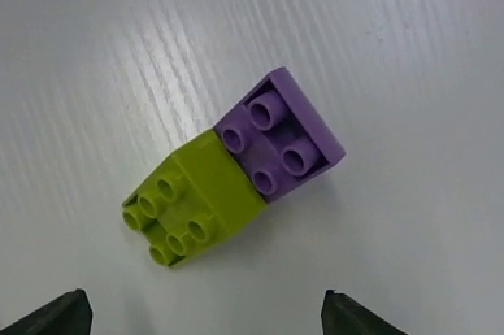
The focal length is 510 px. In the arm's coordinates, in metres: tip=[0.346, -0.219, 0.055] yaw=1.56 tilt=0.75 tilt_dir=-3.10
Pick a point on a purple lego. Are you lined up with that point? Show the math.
Purple lego: at (273, 133)
Spot straight below the gripper: (217, 276)
Error right in the picture ≈ 0.020 m
Error up in the picture ≈ 0.051 m
Picture right, in the arm's axes = (cos(yaw), sin(yaw)) = (cos(1.56), sin(1.56)) = (0.011, 1.000)
Picture up, in the arm's axes = (-sin(yaw), cos(yaw)) = (-1.000, 0.011)
Move = error right * picture right + error up * picture up = 0.020 * (0.011, 1.000) + 0.051 * (-1.000, 0.011) = (-0.051, 0.021) m
Goal = tip + move = (0.346, -0.219) + (-0.051, 0.021) = (0.295, -0.198) m
Length of the move = sqrt((-0.051)^2 + 0.021^2) = 0.055 m
Lined up (within 0.02 m)? 0.055 >= 0.02, so no
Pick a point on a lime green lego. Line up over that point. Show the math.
Lime green lego: at (199, 199)
Spot straight below the gripper: (217, 276)
Error right in the picture ≈ -0.002 m
Error up in the picture ≈ 0.031 m
Picture right, in the arm's axes = (cos(yaw), sin(yaw)) = (cos(1.56), sin(1.56)) = (0.011, 1.000)
Picture up, in the arm's axes = (-sin(yaw), cos(yaw)) = (-1.000, 0.011)
Move = error right * picture right + error up * picture up = -0.002 * (0.011, 1.000) + 0.031 * (-1.000, 0.011) = (-0.031, -0.002) m
Goal = tip + move = (0.346, -0.219) + (-0.031, -0.002) = (0.315, -0.221) m
Length of the move = sqrt((-0.031)^2 + (-0.002)^2) = 0.031 m
Lined up already (within 0.02 m)? 0.031 >= 0.02, so no
